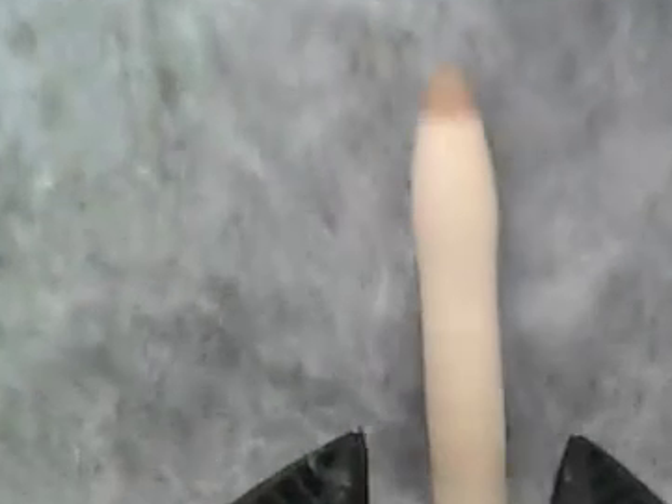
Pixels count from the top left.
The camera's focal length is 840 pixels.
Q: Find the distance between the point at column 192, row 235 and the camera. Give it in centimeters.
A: 12.1 centimeters or so.
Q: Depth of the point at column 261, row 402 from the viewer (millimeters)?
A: Depth: 129 millimeters.
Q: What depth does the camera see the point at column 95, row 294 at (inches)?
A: Maybe 5.0 inches.
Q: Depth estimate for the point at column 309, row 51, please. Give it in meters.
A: 0.111 meters, roughly.
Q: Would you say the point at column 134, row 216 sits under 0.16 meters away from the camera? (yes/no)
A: Yes.
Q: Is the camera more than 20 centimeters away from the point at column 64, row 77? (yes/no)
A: No.
